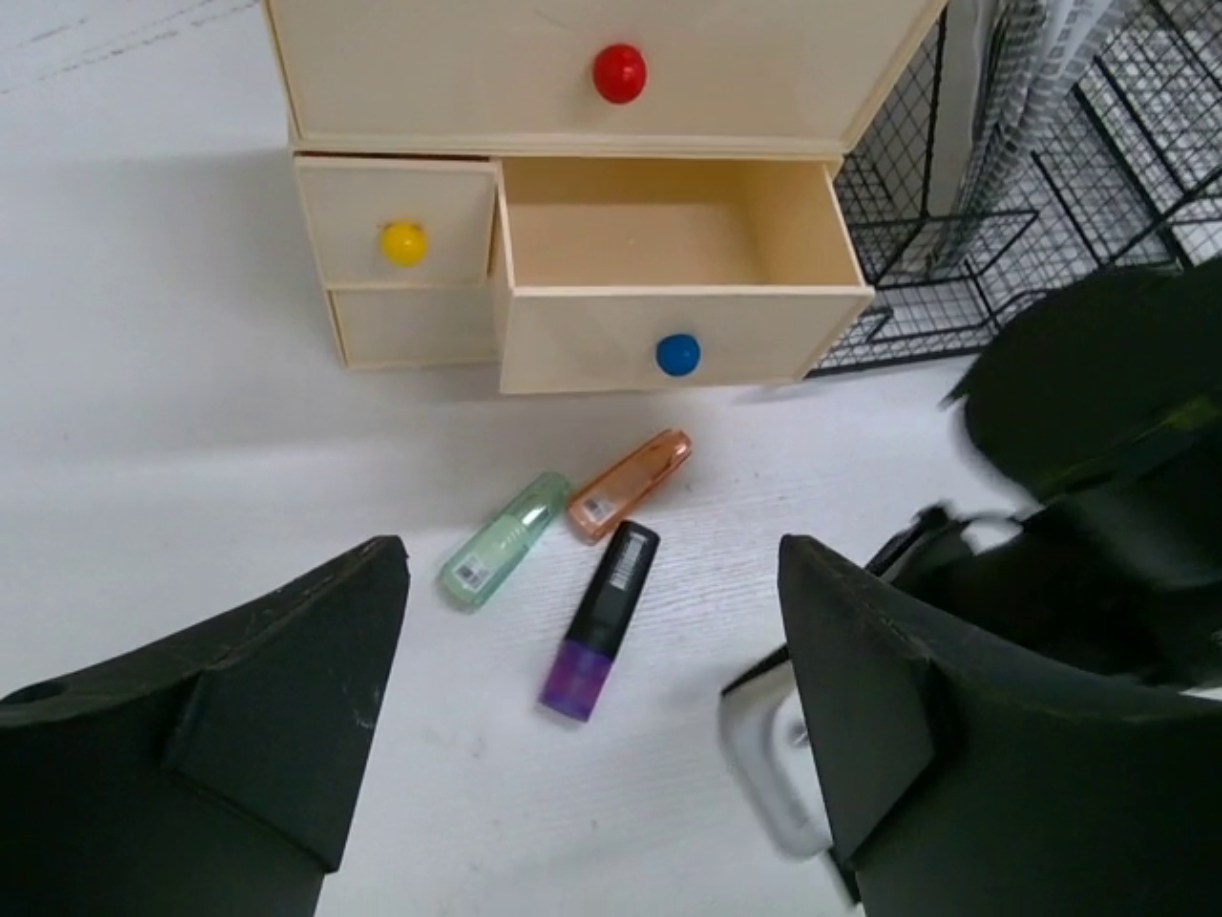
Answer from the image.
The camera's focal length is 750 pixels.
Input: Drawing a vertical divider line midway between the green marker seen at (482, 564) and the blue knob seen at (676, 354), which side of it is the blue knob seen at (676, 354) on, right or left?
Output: right
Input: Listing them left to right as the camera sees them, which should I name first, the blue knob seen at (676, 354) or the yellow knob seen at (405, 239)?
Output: the yellow knob
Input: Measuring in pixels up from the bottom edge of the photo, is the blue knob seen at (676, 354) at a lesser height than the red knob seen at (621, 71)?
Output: yes
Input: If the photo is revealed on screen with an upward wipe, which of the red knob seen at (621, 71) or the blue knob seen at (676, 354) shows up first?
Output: the blue knob
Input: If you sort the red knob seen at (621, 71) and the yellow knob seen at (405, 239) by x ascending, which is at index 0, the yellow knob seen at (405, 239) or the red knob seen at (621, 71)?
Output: the yellow knob
